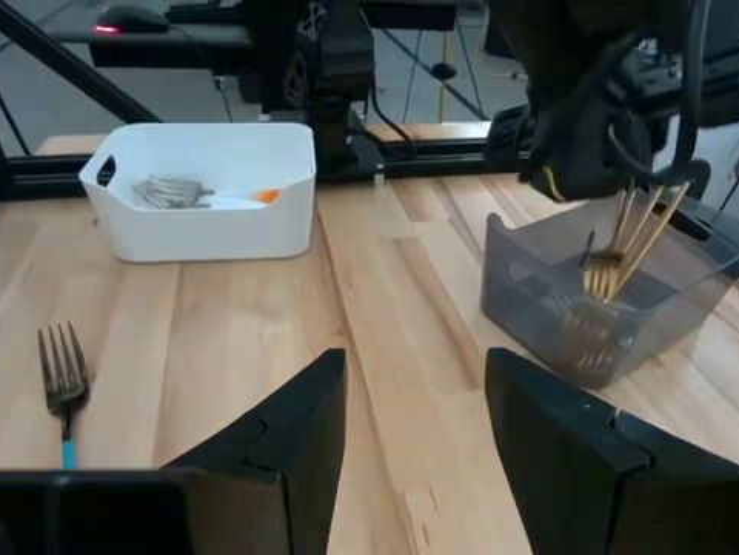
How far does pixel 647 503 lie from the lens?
0.055m

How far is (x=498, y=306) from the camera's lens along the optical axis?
0.396 m

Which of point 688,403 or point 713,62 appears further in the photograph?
point 688,403

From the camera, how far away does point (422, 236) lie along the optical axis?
1.669ft

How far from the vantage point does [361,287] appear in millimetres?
439

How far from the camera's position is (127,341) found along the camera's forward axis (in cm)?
37.3

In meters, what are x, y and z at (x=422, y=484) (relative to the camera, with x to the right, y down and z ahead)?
(0.031, 0.121, 0.290)

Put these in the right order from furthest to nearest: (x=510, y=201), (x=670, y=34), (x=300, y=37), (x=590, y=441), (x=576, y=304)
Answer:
(x=510, y=201) > (x=300, y=37) > (x=576, y=304) > (x=670, y=34) > (x=590, y=441)

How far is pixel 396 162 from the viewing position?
606mm

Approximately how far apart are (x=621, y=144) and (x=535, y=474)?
265 mm

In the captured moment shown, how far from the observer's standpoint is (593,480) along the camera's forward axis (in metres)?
0.065

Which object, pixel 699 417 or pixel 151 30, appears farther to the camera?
pixel 151 30

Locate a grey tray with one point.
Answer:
(688, 285)

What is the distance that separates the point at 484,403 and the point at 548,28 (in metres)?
0.236

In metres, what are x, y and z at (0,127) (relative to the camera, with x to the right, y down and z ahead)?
(-0.386, -0.157, 0.523)

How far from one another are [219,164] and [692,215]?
450 mm

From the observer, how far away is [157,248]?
44.2 centimetres

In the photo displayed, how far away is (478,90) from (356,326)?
3560mm
